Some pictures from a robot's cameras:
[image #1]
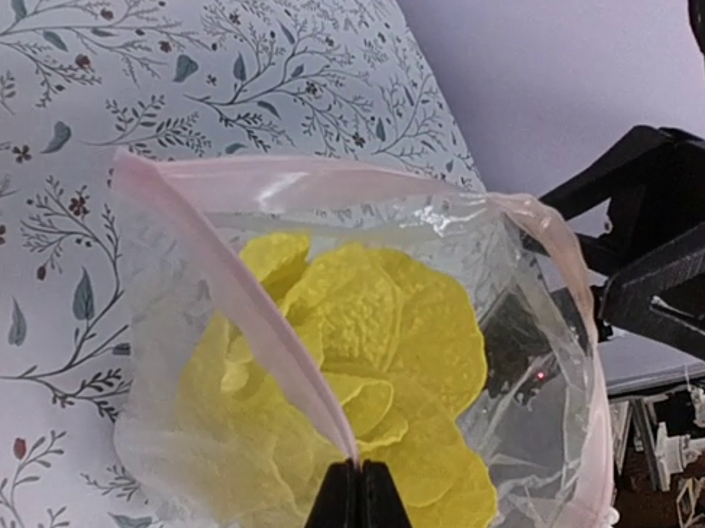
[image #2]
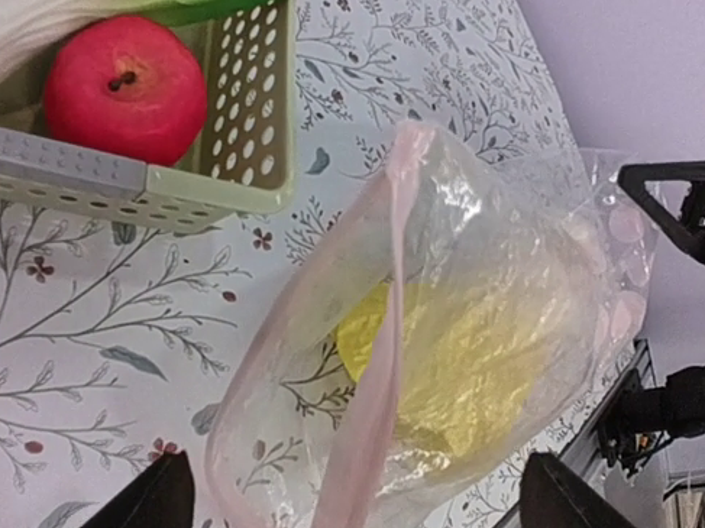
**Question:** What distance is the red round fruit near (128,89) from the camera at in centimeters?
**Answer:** 17.5

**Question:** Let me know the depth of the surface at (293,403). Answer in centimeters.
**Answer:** 27.2

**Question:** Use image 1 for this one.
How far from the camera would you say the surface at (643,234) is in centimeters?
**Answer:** 18.1

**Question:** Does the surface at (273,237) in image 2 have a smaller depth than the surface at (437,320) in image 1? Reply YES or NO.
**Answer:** NO.

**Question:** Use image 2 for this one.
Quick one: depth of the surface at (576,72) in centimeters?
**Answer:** 75.7

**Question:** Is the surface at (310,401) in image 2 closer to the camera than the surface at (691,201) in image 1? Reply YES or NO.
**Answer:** NO.

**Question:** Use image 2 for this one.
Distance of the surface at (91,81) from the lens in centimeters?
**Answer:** 16.6

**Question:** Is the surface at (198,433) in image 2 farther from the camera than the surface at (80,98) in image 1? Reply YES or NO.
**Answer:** NO.

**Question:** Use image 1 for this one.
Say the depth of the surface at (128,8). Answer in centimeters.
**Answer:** 33.0

